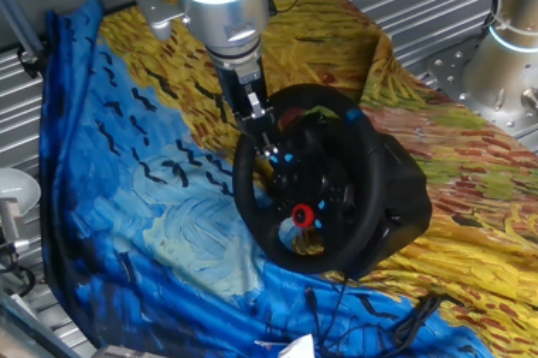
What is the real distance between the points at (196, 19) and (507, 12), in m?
0.533
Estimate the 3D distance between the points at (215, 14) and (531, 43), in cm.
56.9
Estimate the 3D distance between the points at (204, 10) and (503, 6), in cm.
52.8
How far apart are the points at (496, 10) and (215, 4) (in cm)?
54.1
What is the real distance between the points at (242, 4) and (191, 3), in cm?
5.3
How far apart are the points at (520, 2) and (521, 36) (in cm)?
6.5
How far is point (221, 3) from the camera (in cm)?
67.7
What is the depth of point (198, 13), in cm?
69.6
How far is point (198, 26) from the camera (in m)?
0.712
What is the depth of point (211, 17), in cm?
69.4
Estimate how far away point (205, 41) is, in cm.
73.2
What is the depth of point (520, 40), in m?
1.054
